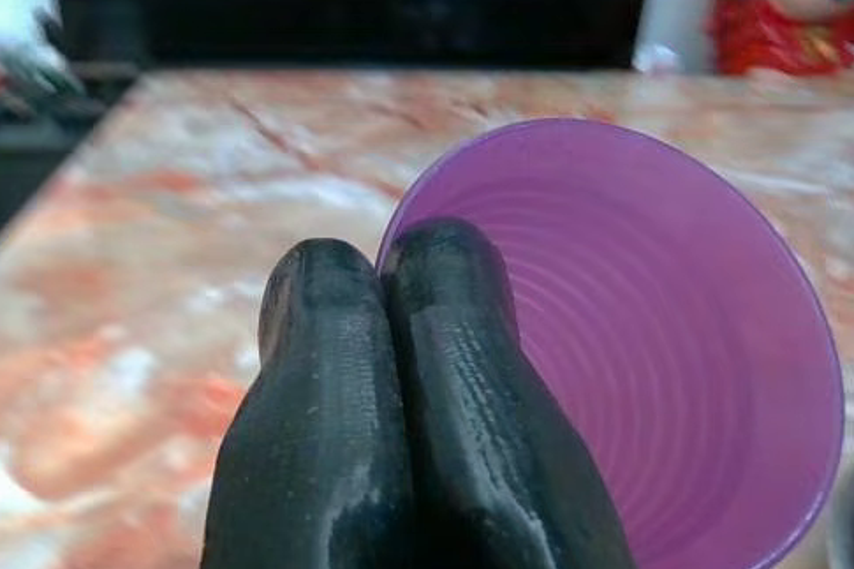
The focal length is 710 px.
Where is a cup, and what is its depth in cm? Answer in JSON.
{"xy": [643, 344], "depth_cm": 14.3}
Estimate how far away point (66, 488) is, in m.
0.273
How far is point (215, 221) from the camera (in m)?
0.492
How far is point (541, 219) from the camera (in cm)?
14.3
